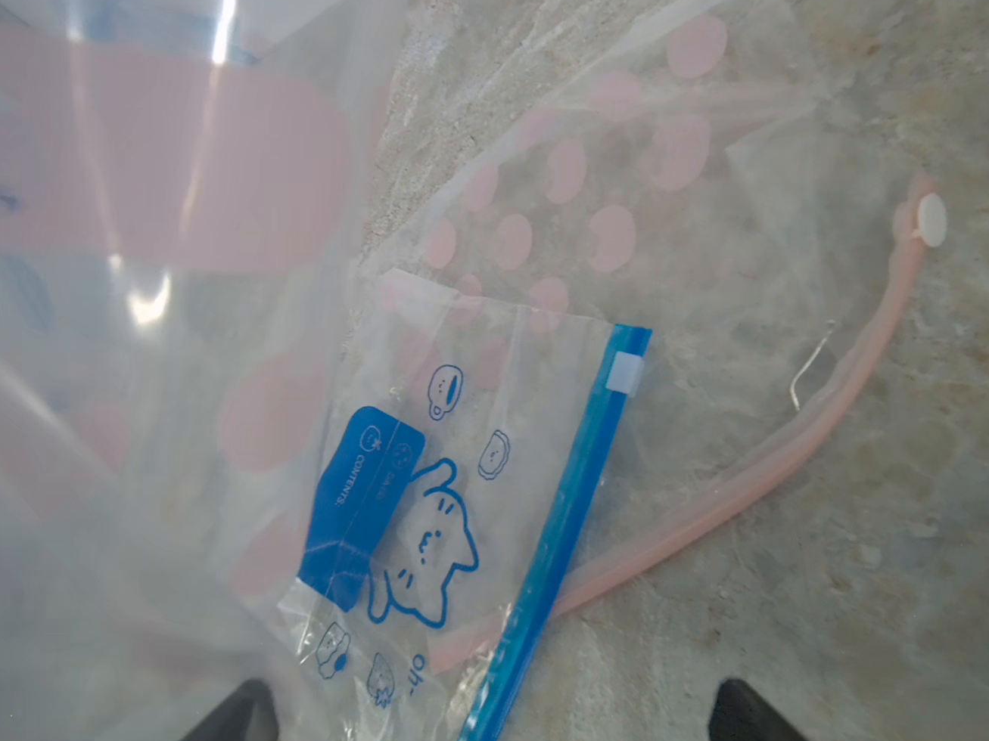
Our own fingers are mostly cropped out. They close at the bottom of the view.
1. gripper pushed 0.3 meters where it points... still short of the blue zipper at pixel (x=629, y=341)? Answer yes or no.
no
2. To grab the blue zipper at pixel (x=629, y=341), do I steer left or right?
right
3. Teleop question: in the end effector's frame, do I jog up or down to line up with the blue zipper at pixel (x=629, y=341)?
up
